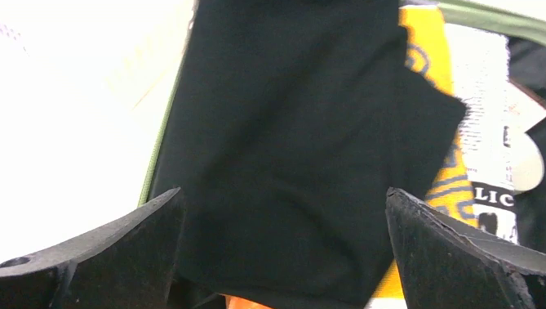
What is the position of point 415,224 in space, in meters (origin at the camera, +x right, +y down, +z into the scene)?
(0.046, 0.023, 0.112)

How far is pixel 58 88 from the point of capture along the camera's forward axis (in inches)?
14.09

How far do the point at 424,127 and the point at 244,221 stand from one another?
0.144 metres

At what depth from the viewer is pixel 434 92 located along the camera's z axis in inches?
10.38

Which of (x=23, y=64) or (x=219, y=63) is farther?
(x=23, y=64)

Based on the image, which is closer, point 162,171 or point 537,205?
point 162,171

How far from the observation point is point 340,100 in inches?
9.43

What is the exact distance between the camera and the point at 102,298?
0.275 ft

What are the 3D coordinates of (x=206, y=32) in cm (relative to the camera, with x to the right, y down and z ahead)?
(-4.6, -8.5, 24.8)

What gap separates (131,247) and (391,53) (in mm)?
226

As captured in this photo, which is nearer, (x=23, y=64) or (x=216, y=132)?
(x=216, y=132)

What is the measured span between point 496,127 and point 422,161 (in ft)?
0.298

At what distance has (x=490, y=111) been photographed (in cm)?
28.6

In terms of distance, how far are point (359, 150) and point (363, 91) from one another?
0.043 meters

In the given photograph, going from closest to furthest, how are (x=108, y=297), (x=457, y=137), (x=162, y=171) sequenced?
(x=108, y=297)
(x=162, y=171)
(x=457, y=137)

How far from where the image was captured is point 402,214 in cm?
12.5

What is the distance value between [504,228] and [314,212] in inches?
5.70

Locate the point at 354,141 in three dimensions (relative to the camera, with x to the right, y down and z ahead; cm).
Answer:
(5.5, -0.9, 23.3)

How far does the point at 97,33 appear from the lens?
37.3 cm

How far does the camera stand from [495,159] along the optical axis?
0.269 m

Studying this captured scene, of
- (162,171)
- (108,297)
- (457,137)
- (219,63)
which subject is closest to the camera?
(108,297)

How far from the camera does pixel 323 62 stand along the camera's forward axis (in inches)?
9.71

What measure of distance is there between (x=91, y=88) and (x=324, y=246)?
28.7 centimetres
